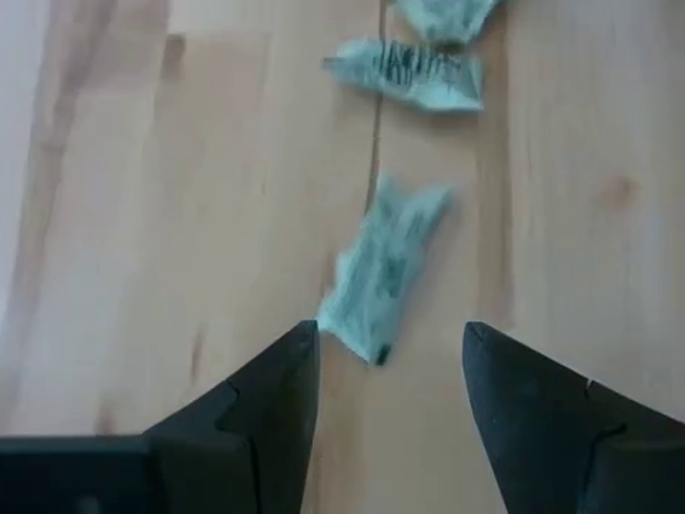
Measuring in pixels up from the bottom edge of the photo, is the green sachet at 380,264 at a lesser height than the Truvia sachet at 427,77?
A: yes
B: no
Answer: A
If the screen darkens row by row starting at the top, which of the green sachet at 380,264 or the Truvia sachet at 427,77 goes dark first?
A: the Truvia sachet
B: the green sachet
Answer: A
